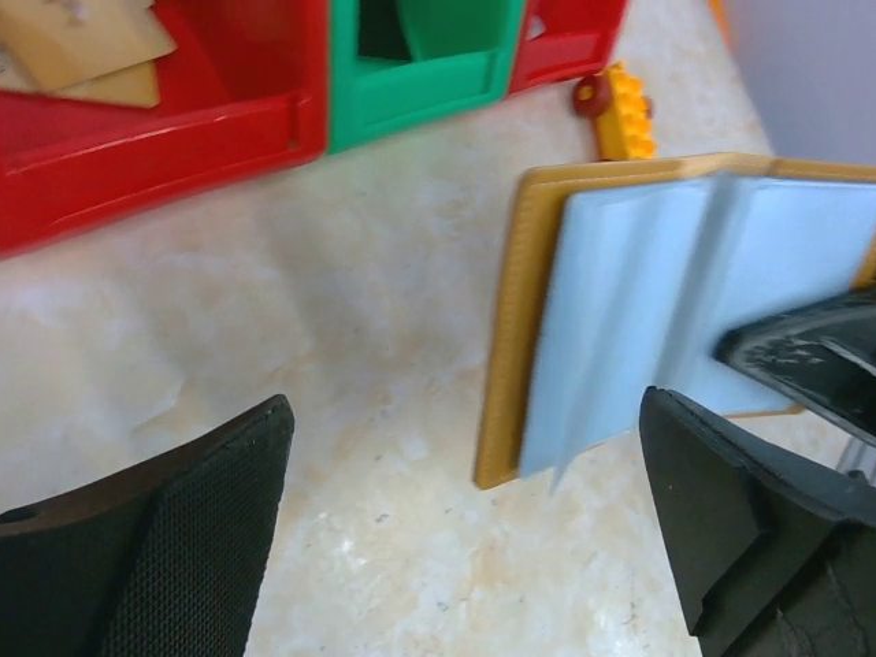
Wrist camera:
Query: which way from the green bin at (398, 81) is the gripper in the image, left or right? Return JSON.
Result: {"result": "right"}
Query: Which side of the image would the green bin at (398, 81) move toward on its way to the red bin at (60, 163), the left or the right? Return JSON.
Result: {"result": "left"}
Query: The red bin at (60, 163) stays put; to reach it, must the green bin at (398, 81) move farther from the camera or closer to it? Return JSON.
Result: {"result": "closer"}
